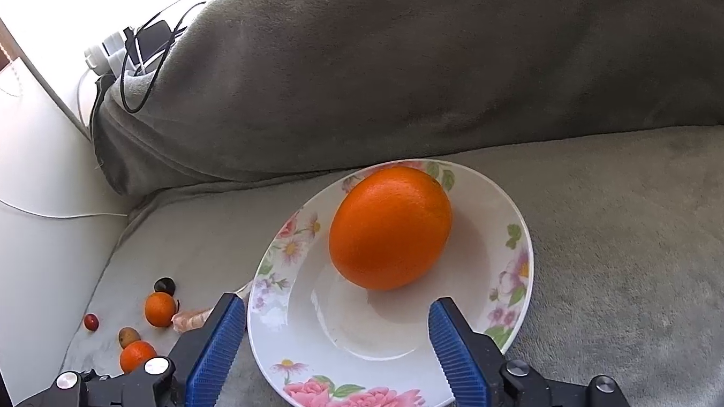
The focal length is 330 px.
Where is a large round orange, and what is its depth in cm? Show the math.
Pixel: (390, 229)
Edge pixels: (361, 287), (420, 169)
Apparent size = √((420 - 361)² + (287 - 169)²) = 132 px
Actual size ≈ 7.2 cm
Distance = focal length · actual size / apparent size = 330 · 7.2 / 132 = 18.0 cm
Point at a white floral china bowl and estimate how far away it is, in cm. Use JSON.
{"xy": [348, 406], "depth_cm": 14.4}
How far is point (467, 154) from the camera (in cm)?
25.4
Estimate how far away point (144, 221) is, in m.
0.48
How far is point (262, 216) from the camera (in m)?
0.33
